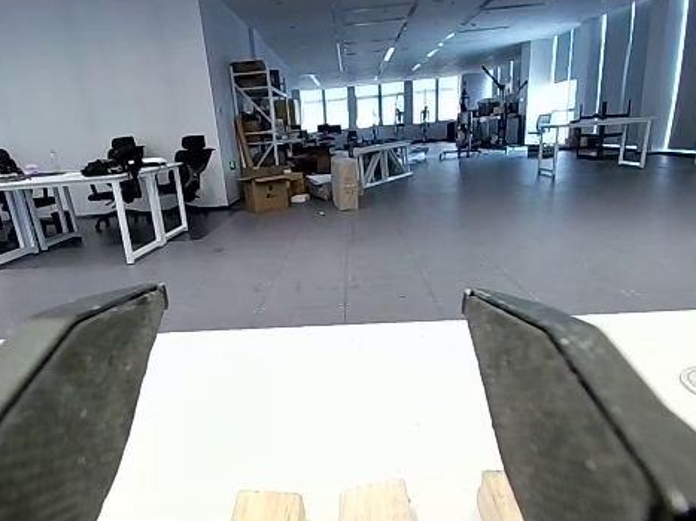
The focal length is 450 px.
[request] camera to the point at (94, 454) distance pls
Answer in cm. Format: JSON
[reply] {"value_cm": 6.7}
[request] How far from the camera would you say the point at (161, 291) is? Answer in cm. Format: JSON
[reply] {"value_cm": 9.3}
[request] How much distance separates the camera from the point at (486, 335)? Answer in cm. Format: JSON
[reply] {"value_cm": 8.7}
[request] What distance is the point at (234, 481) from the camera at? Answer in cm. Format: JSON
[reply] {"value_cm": 27.1}
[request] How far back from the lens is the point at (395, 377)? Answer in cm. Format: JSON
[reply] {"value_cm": 37.5}
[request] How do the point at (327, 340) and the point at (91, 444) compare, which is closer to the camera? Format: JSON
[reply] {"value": "point at (91, 444)"}
